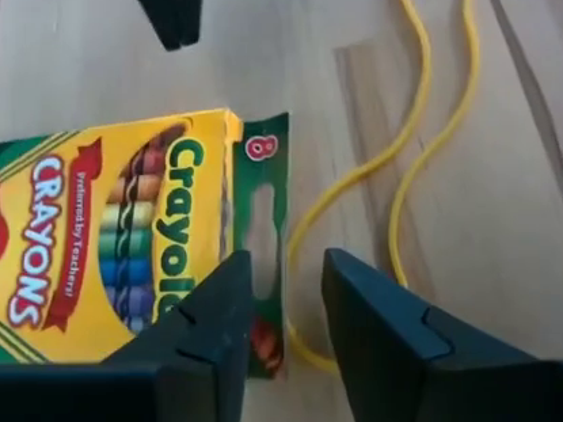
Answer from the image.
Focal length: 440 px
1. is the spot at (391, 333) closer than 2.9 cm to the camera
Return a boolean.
false
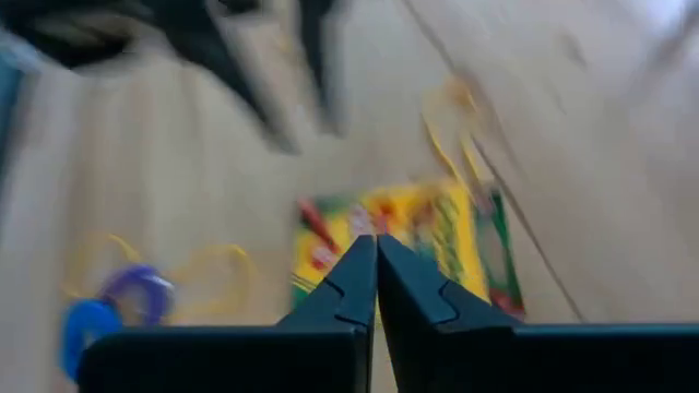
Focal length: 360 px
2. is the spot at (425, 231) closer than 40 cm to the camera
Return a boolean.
true
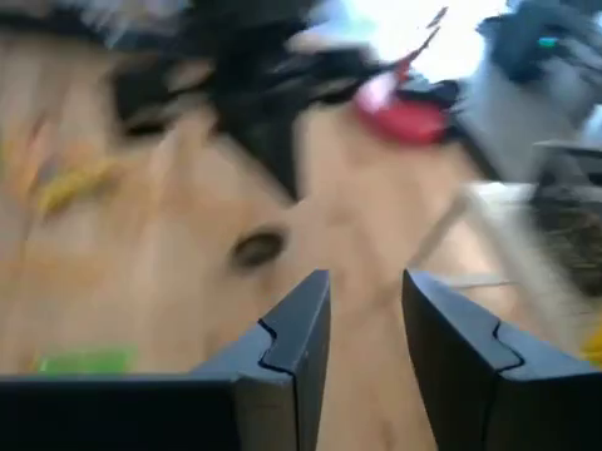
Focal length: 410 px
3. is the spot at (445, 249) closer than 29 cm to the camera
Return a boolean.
false
